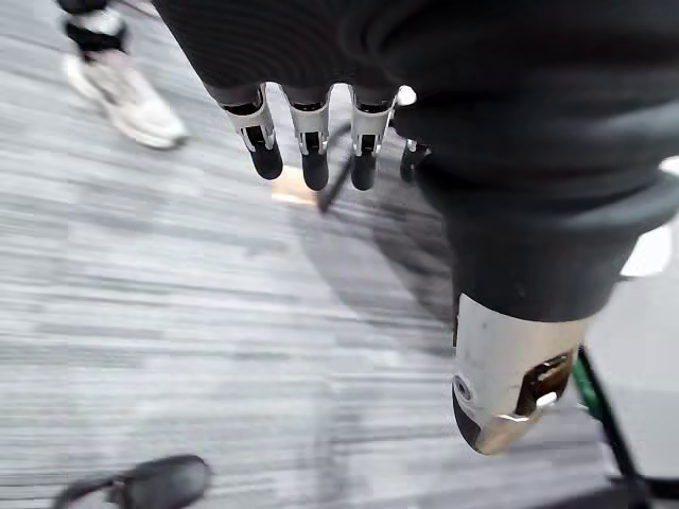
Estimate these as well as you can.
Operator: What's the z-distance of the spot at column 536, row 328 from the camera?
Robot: 2.8 inches
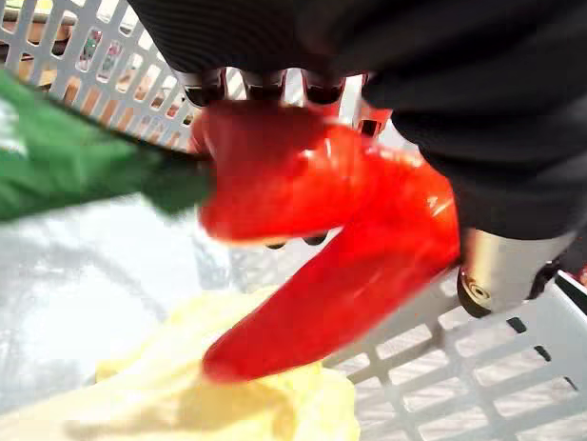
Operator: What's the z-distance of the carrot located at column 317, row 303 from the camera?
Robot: 4.3 inches
